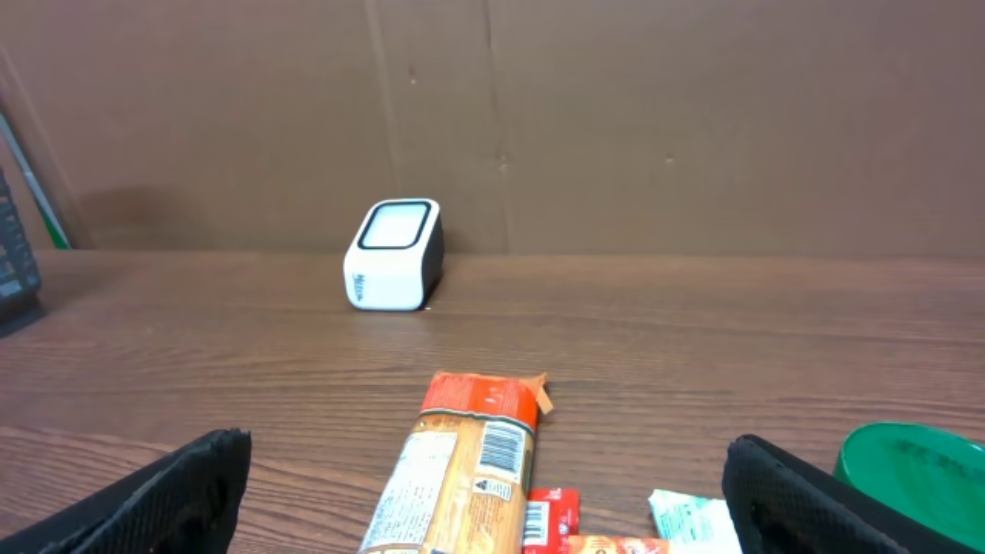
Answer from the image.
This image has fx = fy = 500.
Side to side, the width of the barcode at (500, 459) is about 25 millimetres.
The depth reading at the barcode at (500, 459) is 300 millimetres.
